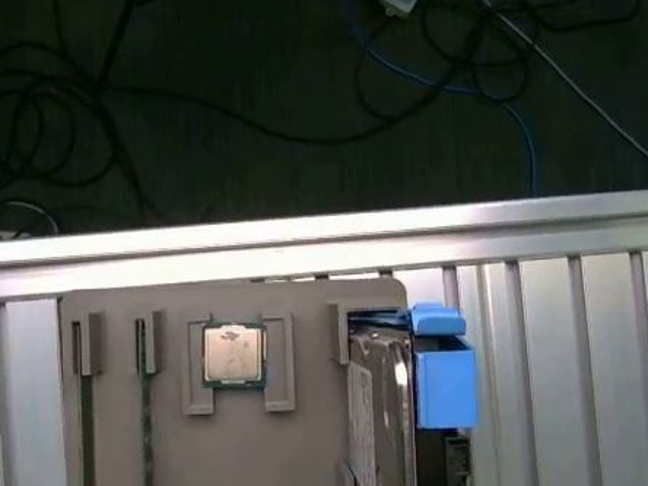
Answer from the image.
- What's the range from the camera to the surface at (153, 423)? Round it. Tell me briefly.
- The surface at (153, 423) lies at roughly 0.3m from the camera.
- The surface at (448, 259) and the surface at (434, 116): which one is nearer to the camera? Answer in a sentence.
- The nearer to the camera, of the surface at (448, 259) and the surface at (434, 116), is the surface at (448, 259).
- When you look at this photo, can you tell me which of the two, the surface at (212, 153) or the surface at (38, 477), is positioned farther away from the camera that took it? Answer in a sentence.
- Of the surface at (212, 153) and the surface at (38, 477), the camera is farther from the surface at (212, 153).
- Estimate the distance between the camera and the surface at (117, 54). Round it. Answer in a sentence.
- Along the camera's viewing axis, the surface at (117, 54) is 1.2m out.
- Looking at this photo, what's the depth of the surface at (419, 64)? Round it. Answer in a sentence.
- The range from the camera to the surface at (419, 64) is 1.3m.
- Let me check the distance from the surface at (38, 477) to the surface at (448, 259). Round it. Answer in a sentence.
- The segment joining the surface at (38, 477) and the surface at (448, 259) has a length of 0.3m.
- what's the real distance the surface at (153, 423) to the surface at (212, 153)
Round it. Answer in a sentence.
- The 3D distance between the surface at (153, 423) and the surface at (212, 153) comes to 0.9m.
